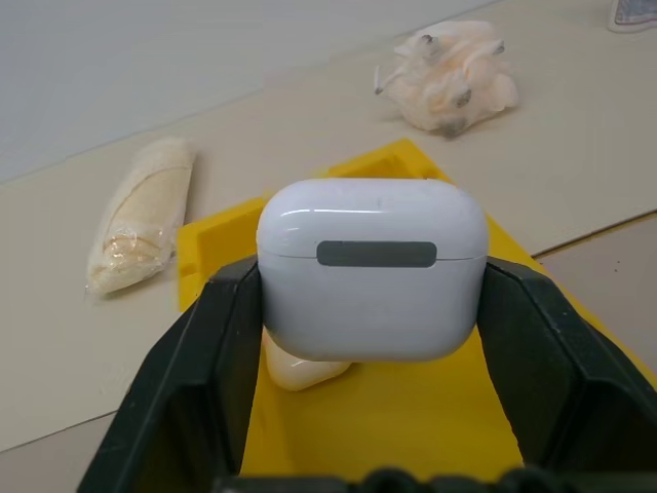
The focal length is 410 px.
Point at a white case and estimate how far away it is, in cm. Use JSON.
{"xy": [370, 269], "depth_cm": 8.5}
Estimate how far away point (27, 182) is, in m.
0.48
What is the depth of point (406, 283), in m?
0.09
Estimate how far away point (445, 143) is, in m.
0.31
